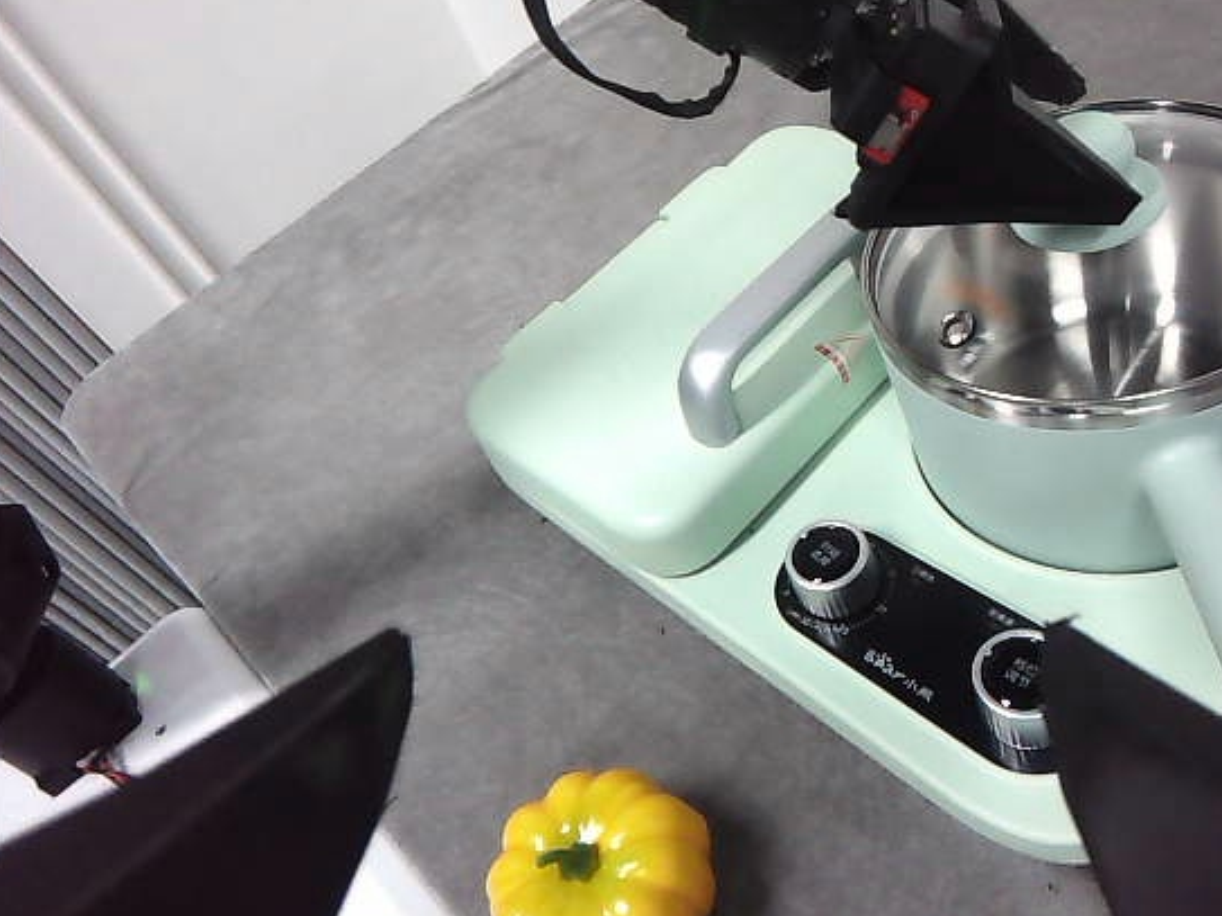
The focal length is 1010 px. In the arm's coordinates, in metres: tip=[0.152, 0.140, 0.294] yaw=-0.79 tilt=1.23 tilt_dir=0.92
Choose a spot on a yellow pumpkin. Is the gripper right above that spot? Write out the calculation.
Yellow pumpkin: at (599, 874)
Where the gripper would land: below the image
Error right in the image ≈ -0.127 m
Error up in the image ≈ 0.084 m
Image right, in the arm's axes = (cos(yaw), sin(yaw)) = (cos(-0.79), sin(-0.79)) = (0.704, -0.710)
Image up, in the arm's axes = (-sin(yaw), cos(yaw)) = (0.710, 0.704)
Move = error right × image right + error up × image up = -0.127 × (0.704, -0.710) + 0.084 × (0.710, 0.704) = (-0.030, 0.149) m
New position = tip + move = (0.152, 0.140) + (-0.030, 0.149) = (0.122, 0.289) m
Distance to move = √((-0.030)² + 0.149²) = 0.152 m
Lined up (within 0.02 m)? 0.152 ≥ 0.02, so no
